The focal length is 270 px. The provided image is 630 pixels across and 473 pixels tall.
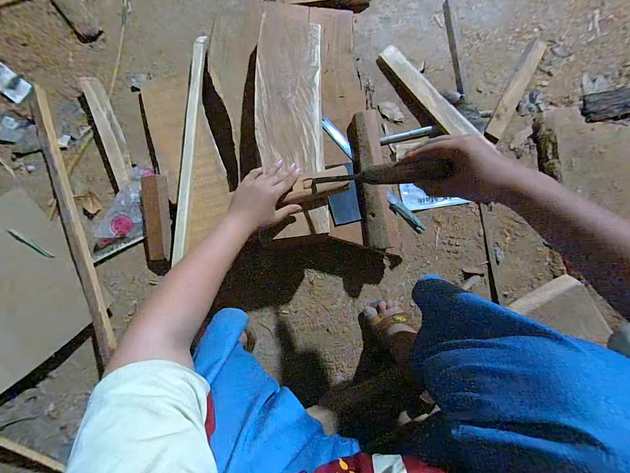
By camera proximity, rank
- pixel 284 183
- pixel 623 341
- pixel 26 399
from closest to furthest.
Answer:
pixel 623 341
pixel 284 183
pixel 26 399

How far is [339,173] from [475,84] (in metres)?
0.506

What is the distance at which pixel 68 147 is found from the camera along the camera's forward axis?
2.015 ft

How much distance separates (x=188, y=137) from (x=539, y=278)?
0.874m

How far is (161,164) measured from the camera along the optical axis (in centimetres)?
60.6

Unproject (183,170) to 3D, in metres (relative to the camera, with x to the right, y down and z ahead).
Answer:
(-0.285, -0.144, 0.586)

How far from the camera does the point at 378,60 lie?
0.684 m

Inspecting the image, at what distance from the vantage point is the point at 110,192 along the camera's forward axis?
632mm

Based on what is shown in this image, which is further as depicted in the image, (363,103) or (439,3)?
(439,3)

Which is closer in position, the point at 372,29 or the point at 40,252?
the point at 40,252

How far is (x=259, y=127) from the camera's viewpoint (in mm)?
514

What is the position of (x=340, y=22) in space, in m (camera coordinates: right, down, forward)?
(0.059, -0.489, 0.617)

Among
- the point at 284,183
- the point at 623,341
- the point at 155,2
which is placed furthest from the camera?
the point at 155,2

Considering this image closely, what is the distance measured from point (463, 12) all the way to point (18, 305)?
124.6cm

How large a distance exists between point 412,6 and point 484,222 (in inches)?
23.16

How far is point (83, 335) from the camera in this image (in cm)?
58.1

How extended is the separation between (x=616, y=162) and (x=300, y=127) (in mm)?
752

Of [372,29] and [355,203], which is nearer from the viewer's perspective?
[355,203]

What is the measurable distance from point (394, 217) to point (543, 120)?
0.480 meters

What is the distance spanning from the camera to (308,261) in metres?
0.634

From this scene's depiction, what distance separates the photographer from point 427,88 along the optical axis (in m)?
0.665

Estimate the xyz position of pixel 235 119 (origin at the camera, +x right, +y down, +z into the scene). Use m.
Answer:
(-0.172, -0.252, 0.582)

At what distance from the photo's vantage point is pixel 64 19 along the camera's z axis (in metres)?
0.642
